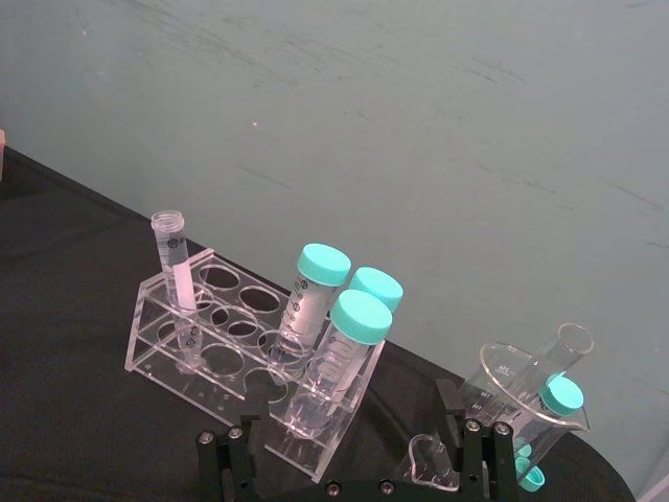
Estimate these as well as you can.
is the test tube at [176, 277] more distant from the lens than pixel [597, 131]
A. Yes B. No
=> B. No
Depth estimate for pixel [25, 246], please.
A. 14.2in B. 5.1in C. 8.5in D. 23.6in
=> A. 14.2in
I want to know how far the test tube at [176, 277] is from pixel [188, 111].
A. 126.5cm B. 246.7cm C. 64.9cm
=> C. 64.9cm
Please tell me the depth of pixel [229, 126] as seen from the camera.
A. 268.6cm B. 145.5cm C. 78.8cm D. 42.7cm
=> C. 78.8cm
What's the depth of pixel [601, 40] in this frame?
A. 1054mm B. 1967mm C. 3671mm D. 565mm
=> D. 565mm
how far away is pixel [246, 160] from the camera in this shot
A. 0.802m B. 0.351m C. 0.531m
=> A. 0.802m
